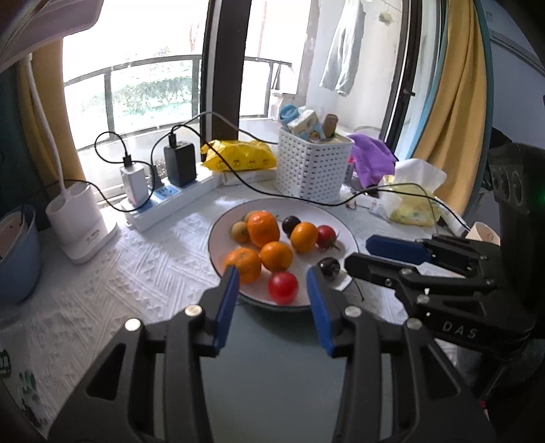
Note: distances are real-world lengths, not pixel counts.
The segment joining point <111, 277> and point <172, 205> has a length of 0.146 metres.
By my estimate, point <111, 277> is 0.194 metres from the camera.
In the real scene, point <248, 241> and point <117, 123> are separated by 1.753 metres, point to point.
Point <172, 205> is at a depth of 0.298 metres.
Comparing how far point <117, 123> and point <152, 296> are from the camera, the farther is point <117, 123>.
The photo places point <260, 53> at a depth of 1.635 metres.
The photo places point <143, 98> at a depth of 1.260 metres.
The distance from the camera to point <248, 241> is 0.264 metres.
